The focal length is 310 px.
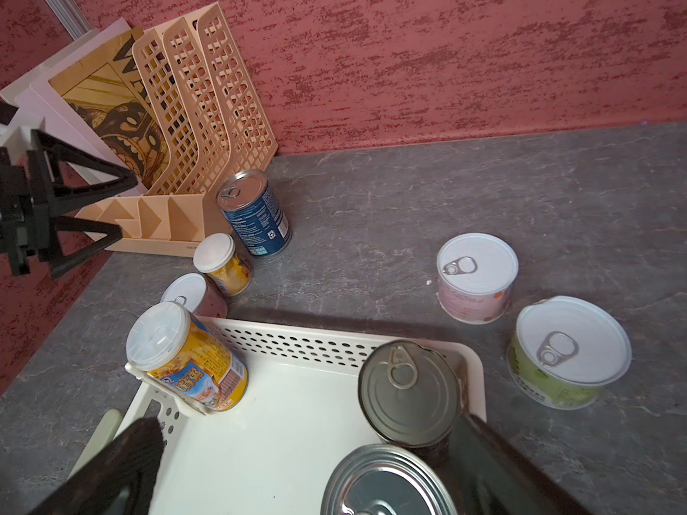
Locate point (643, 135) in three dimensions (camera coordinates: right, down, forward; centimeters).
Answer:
(40.3, -15.6, 48.8)

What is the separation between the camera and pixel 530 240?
1.413 ft

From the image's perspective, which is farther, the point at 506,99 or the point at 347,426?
the point at 506,99

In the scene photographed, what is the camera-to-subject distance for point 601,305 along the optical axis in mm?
367

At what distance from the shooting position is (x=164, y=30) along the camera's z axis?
1.684 ft

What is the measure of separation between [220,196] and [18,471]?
46.1cm

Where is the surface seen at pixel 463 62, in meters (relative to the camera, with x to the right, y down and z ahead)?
(0.181, -0.282, 0.516)

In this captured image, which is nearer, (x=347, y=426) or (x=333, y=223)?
(x=347, y=426)

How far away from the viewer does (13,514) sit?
34.6 centimetres

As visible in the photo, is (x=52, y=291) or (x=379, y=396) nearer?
(x=379, y=396)

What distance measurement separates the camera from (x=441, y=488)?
0.670ft

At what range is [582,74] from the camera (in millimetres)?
499

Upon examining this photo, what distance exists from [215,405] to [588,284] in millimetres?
438

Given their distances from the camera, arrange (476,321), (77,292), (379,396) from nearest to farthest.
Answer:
(379,396)
(476,321)
(77,292)

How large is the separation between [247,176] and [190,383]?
0.29 meters

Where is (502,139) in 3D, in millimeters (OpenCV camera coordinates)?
(252, -179, 551)

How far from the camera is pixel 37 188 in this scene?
20.3cm

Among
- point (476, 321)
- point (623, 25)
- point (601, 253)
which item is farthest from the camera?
point (623, 25)

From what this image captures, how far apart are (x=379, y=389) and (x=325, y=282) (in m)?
0.23

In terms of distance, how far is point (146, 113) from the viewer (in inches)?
23.01

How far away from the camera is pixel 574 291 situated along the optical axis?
38.1cm

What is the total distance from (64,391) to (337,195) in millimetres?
540

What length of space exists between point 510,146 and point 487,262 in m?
0.27
